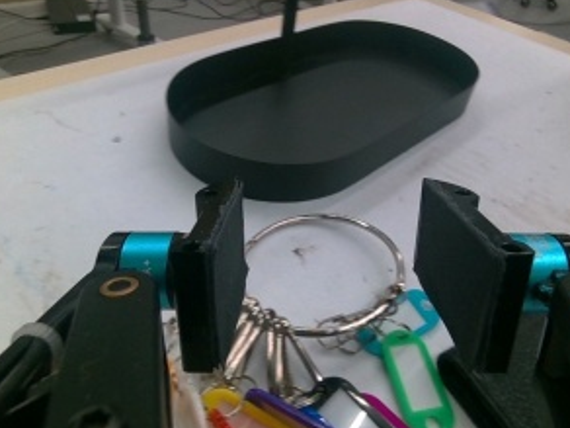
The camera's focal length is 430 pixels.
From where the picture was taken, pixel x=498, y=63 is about 46.5 centimetres away.
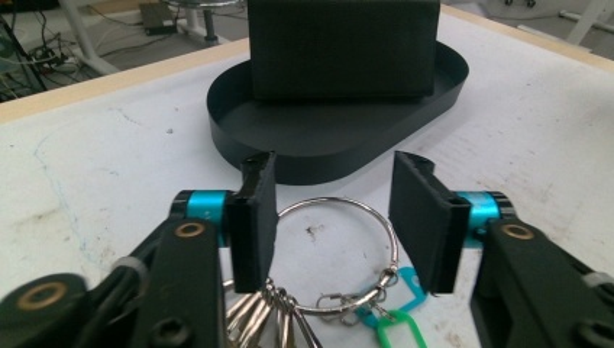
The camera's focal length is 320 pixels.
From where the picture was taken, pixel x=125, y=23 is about 195.8 centimetres away.
